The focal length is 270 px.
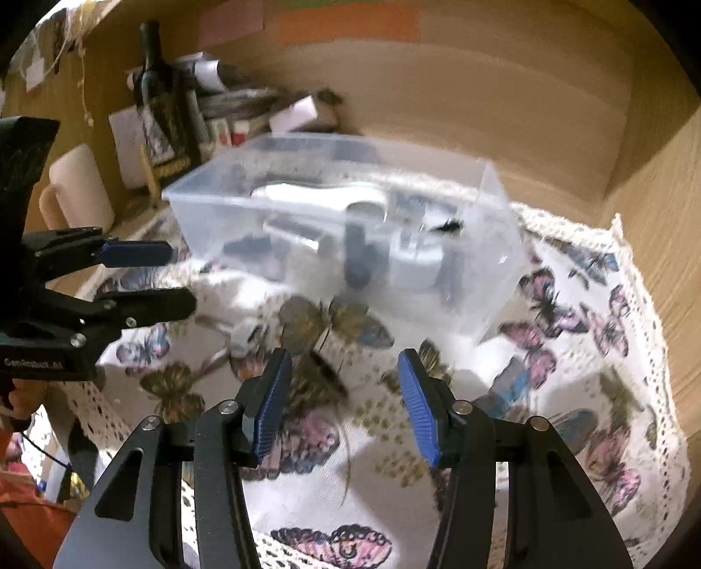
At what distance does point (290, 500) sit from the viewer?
0.104 metres

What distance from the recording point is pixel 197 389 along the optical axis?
146mm

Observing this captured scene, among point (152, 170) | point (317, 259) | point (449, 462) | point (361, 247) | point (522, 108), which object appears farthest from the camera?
point (152, 170)

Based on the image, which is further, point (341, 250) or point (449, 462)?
point (341, 250)

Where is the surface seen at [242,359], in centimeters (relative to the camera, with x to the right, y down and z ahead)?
(-6.5, 4.5, 16.2)

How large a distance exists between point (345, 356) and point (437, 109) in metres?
0.340

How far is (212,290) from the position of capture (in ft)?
0.659

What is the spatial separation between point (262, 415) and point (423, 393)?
53mm

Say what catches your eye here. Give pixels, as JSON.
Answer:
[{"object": "clear plastic box", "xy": [491, 193]}, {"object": "butterfly-print cloth", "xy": [570, 394]}, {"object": "pale mug", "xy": [79, 184]}, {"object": "dark bottle", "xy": [154, 79]}]

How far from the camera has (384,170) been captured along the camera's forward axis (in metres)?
0.297

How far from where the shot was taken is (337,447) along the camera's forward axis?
126 mm

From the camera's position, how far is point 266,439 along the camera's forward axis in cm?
7.1

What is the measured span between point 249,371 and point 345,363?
60 mm

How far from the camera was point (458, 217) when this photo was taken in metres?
0.276

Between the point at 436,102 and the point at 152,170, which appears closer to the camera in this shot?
the point at 436,102

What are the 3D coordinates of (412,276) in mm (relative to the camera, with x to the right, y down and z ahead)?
(39, -8, 152)

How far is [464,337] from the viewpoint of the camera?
0.559 feet

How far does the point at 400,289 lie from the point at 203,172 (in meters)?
0.200
